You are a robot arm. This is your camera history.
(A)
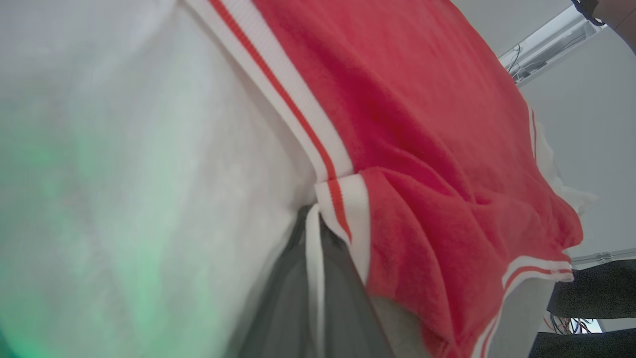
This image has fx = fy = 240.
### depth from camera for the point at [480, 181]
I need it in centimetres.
15.3

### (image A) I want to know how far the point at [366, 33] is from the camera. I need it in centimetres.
13.6

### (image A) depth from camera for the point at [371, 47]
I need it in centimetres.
13.6

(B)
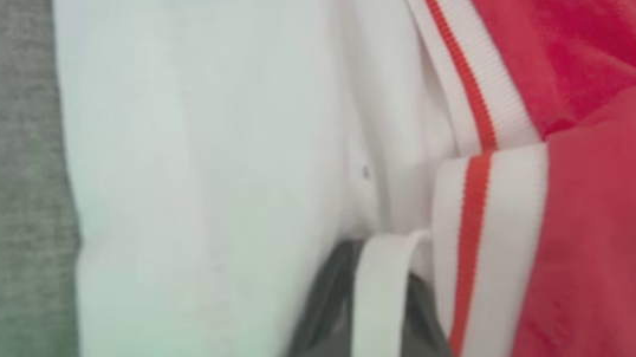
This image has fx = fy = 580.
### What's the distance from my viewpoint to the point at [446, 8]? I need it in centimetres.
11.4

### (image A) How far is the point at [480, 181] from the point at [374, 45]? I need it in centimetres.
10.6

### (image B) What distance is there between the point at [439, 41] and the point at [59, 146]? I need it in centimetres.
6.9

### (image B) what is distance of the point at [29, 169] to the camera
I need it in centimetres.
8.7

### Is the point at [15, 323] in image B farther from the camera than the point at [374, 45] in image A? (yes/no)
no

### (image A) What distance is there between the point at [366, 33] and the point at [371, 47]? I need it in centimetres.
0.8

